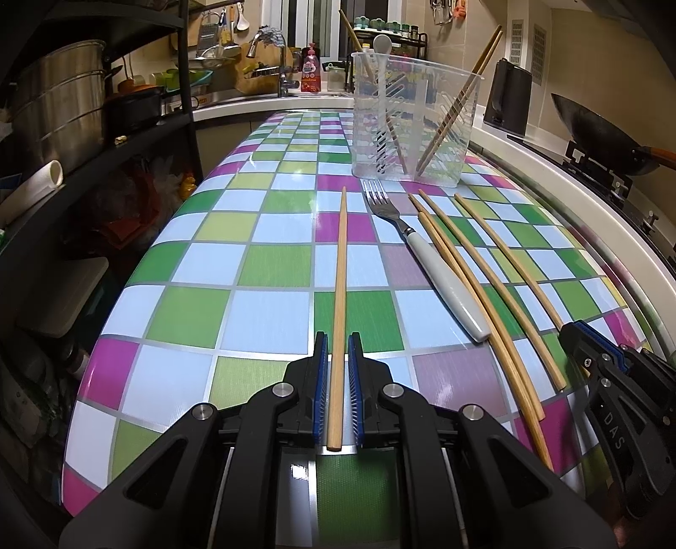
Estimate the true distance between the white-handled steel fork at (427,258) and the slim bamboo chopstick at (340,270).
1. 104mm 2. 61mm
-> 2
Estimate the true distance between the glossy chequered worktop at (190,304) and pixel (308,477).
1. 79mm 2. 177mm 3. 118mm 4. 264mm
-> 3
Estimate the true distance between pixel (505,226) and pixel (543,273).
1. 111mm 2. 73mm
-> 2
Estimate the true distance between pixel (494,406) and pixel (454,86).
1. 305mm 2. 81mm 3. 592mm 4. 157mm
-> 1
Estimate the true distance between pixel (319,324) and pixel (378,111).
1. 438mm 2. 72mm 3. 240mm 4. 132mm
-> 3
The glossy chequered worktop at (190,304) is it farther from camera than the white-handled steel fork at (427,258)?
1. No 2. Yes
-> 1
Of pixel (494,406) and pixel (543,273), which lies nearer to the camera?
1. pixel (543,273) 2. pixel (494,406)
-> 2
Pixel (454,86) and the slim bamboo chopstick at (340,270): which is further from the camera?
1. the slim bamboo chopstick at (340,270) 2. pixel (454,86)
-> 2
